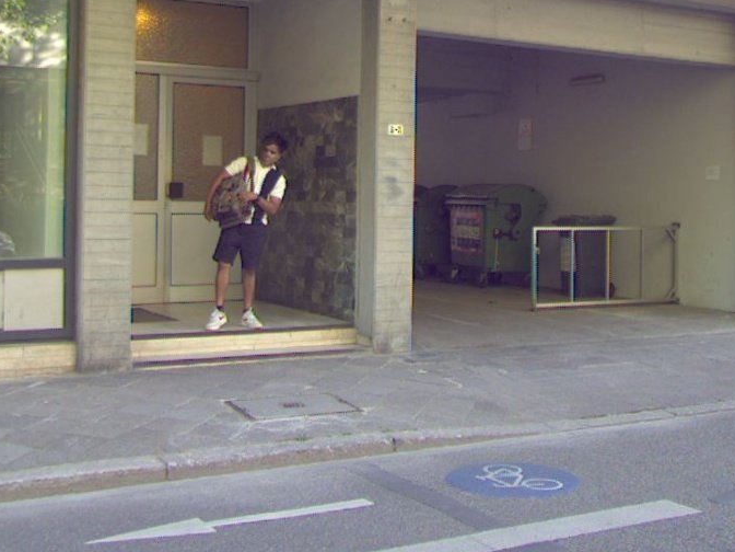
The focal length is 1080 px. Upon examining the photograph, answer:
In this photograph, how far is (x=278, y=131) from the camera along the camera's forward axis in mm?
9259

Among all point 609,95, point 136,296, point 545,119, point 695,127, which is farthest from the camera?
point 545,119

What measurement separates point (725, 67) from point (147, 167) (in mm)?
6923

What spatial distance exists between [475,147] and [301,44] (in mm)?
7210

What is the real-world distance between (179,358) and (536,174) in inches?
337

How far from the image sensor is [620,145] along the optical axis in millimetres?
14347

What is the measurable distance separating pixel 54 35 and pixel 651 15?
652cm

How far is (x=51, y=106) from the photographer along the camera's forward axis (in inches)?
340

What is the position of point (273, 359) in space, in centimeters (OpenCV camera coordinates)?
(-75, 63, 873)

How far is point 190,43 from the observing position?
436 inches

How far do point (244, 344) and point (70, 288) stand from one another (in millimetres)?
1638

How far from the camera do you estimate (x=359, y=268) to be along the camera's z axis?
9575mm

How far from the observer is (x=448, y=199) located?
16.0m

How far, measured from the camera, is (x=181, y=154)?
36.4ft

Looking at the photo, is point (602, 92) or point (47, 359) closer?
point (47, 359)

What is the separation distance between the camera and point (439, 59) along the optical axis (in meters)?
15.8

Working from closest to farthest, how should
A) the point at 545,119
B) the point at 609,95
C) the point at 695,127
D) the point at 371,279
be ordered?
the point at 371,279, the point at 695,127, the point at 609,95, the point at 545,119

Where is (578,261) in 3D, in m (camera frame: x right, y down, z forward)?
(2.80, -0.20, 14.34)

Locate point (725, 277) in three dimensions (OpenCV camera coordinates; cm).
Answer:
(429, 1, 1291)

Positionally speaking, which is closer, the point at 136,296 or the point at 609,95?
the point at 136,296

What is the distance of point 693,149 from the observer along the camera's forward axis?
13250 mm

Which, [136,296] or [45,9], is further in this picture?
[136,296]

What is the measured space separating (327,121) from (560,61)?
4.77 metres
